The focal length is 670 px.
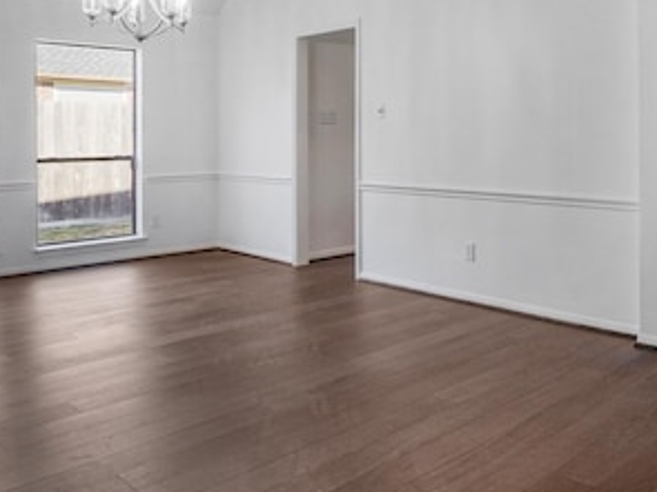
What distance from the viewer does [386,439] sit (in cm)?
278

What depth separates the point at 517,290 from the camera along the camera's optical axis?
4.47m

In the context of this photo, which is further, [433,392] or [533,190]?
[533,190]

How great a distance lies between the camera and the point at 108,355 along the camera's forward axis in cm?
417

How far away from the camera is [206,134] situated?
7.58m

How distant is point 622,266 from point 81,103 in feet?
17.9

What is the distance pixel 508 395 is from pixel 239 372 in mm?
1406

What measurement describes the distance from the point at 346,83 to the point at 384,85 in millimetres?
1563

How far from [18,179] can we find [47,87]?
91 centimetres

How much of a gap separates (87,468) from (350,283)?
3147 mm

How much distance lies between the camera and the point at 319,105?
6698mm

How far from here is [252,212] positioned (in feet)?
23.6

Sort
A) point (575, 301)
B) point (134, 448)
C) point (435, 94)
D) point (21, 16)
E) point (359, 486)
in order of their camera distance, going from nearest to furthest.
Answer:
point (359, 486), point (134, 448), point (575, 301), point (435, 94), point (21, 16)

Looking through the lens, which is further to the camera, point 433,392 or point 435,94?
point 435,94

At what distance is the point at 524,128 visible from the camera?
14.0 ft

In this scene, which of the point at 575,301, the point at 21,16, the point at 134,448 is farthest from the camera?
the point at 21,16

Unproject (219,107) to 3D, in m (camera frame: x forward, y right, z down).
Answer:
(7.55, -1.12, -1.51)

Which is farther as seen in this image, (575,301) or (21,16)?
(21,16)

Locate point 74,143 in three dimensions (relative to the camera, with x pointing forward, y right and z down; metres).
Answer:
(7.06, -2.36, -1.02)

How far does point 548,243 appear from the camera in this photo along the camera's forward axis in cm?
422

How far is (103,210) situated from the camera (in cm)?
730

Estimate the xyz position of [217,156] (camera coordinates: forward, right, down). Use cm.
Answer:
(766, -114, -99)

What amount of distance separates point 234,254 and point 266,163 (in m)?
1.08
